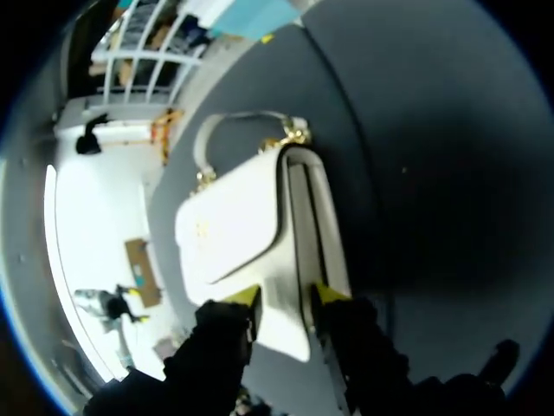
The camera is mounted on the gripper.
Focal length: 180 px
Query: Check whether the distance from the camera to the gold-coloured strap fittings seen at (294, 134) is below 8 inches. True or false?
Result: true
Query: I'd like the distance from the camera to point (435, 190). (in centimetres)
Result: 8.1 centimetres
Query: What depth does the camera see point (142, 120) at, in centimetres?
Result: 213.1 centimetres
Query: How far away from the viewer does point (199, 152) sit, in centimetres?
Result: 25.2 centimetres
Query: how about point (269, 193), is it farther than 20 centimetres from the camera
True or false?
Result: false
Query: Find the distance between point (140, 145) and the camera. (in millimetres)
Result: 2155 millimetres
